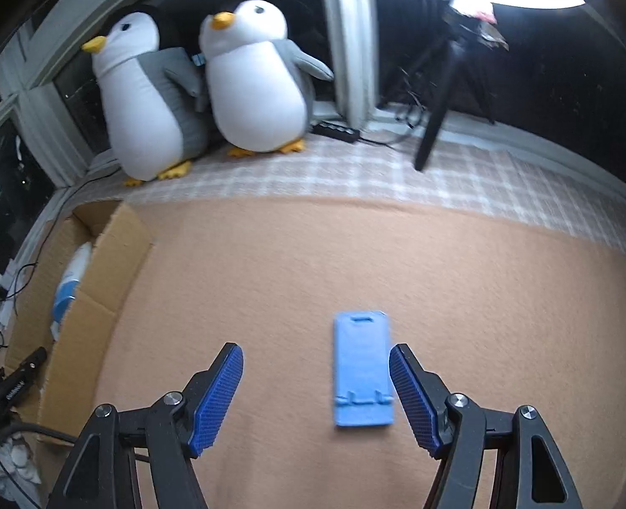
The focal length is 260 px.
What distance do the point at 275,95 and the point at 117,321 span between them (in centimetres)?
28.8

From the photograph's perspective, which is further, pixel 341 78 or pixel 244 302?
pixel 341 78

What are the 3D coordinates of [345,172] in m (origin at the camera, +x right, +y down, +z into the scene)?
(0.035, -0.089, 0.271)

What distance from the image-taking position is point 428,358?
152 mm

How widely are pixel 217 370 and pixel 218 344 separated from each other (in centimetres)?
10.4

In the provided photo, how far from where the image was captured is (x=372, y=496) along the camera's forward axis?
104 mm

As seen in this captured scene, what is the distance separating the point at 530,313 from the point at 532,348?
0.030 metres

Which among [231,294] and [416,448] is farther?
[231,294]

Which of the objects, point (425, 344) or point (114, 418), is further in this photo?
point (425, 344)

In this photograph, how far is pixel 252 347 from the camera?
0.174 meters

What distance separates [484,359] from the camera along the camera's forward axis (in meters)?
0.143

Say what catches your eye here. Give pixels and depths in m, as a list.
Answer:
- tan worktop (314,261): 0.209 m
- blue phone stand (362,370): 0.151 m

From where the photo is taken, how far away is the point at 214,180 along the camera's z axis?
0.300 metres

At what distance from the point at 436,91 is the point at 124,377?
41.1cm

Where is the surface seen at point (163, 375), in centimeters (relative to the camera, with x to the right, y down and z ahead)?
(-12.2, 9.4, 16.6)

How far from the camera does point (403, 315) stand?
173 millimetres

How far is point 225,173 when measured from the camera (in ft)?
1.001

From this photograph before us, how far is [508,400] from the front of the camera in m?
0.121
